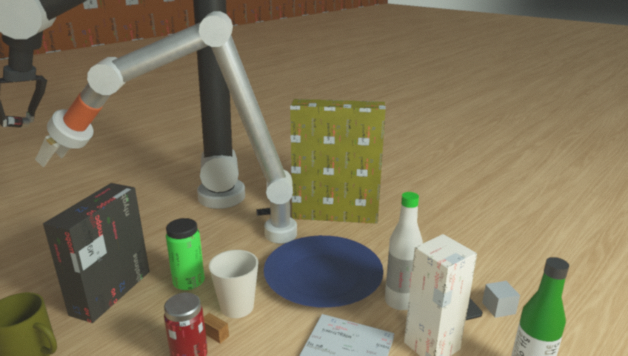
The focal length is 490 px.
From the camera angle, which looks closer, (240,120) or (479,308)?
(479,308)

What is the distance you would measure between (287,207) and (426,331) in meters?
0.445

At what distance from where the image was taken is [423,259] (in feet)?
2.512

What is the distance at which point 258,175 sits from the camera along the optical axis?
147.5 centimetres

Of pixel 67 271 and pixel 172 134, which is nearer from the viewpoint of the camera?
pixel 67 271

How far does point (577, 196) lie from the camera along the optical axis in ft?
4.461

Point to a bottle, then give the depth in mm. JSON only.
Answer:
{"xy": [402, 253], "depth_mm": 883}

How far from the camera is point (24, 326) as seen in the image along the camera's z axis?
779mm

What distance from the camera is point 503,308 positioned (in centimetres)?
91.4

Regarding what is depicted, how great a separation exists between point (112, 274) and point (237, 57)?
1.585 feet

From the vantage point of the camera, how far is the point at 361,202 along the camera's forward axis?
1.202 m

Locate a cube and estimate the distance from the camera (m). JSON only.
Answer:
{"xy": [500, 299], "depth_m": 0.901}

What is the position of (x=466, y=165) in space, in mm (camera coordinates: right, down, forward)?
(478, -38, 1542)

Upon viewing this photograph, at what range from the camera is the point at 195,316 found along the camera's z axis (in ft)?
2.557

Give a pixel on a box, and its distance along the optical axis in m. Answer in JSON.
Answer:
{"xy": [439, 297], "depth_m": 0.756}

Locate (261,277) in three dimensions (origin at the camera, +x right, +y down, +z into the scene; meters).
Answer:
(-0.111, 0.208, 1.026)

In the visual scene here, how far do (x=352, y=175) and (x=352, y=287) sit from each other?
0.291 metres

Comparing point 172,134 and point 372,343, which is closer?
point 372,343

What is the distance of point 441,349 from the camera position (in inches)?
31.74

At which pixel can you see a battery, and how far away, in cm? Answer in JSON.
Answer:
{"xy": [17, 122], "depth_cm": 115.0}

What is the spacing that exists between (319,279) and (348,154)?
30.4 centimetres
